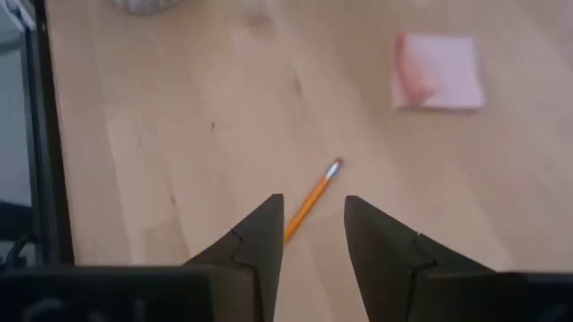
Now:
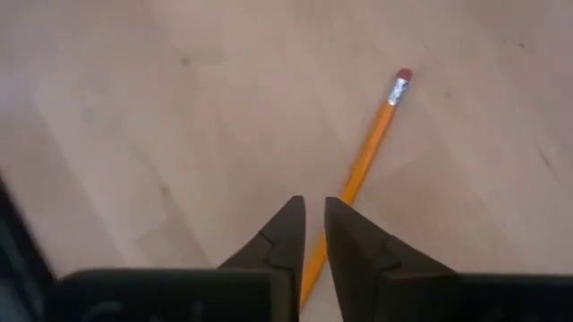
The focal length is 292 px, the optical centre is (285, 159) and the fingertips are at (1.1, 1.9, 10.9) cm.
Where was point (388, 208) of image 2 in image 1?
[315, 241]
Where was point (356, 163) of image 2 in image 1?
[300, 208]
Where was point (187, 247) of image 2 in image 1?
[176, 245]
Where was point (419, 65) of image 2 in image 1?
[348, 157]
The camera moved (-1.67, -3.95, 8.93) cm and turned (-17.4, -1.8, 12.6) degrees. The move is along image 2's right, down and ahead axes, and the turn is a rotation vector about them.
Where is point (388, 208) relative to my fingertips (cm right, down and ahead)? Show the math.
In image 1: (315, 241)
Lens distortion: small
Corrected for the turn = (315, 241) rotated by (17.4, 1.8, -12.6) degrees = (330, 142)
Disparity in y = 142 − 208 = -66 px
Pixels from centre = 142 − 159 = -17 px
Depth = (focal length × move down − pixels from centre × move ahead) / disparity = (292 × (-3.95) − (-17) × 8.93) / (-66) = (-1153.4 − (-151.81)) / (-66) = -1001.59 / (-66) = 15.2 cm
Right of the camera = (x − centre x) × depth / focal length = (388 − 285) × 15.2 / 292 = 5.4 cm
Down from the camera = (y − centre y) × depth / focal length = (208 − 159) × 15.2 / 292 = 2.6 cm
From the fingertips = (right, down, depth) − fingertips = (5.4, 2.6, 15.2) − (1.1, 1.9, 10.9) = (4.3, 0.7, 4.3) cm
Would the fingertips close on that exact spot? no
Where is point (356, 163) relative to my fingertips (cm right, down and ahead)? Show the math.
In image 1: (300, 208)
Lens distortion: small
Corrected for the turn = (300, 208) rotated by (17.4, 1.8, -12.6) degrees = (310, 114)
Disparity in y = 114 − 163 = -49 px
Pixels from centre = 114 − 159 = -45 px
Depth = (focal length × move down − pixels from centre × move ahead) / disparity = (292 × (-3.95) − (-45) × 8.93) / (-49) = (-1153.4 − (-401.85)) / (-49) = -751.55 / (-49) = 15.3 cm
Right of the camera = (x − centre x) × depth / focal length = (356 − 285) × 15.3 / 292 = 3.7 cm
Down from the camera = (y − centre y) × depth / focal length = (163 − 159) × 15.3 / 292 = 0.2 cm
From the fingertips = (right, down, depth) − fingertips = (3.7, 0.2, 15.3) − (1.1, 1.9, 10.9) = (2.6, -1.7, 4.4) cm
Would the fingertips close on that exact spot? no
